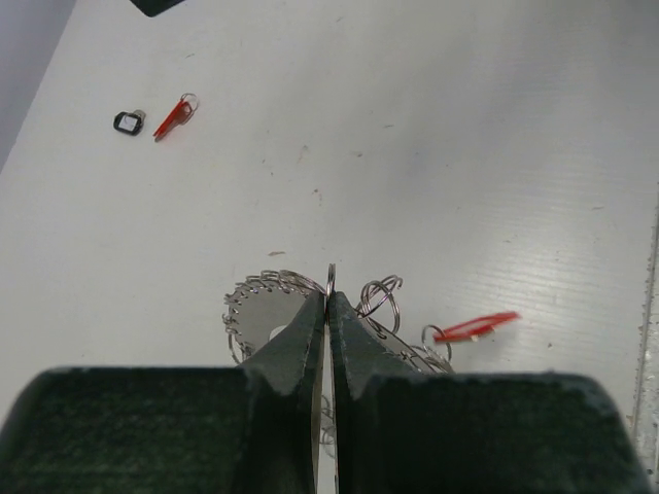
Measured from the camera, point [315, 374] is 7.5 centimeters away.
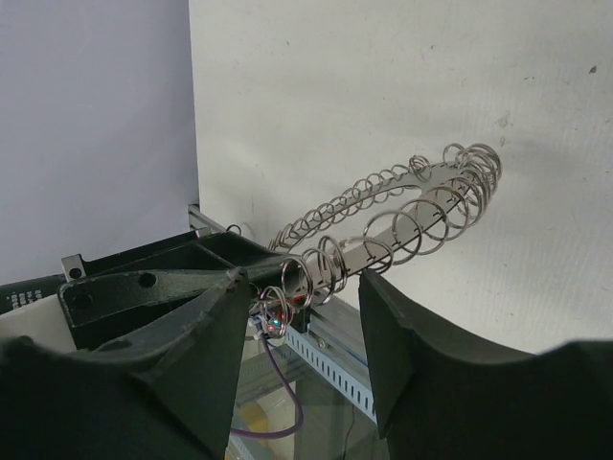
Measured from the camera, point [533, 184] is 24.1 centimeters away.
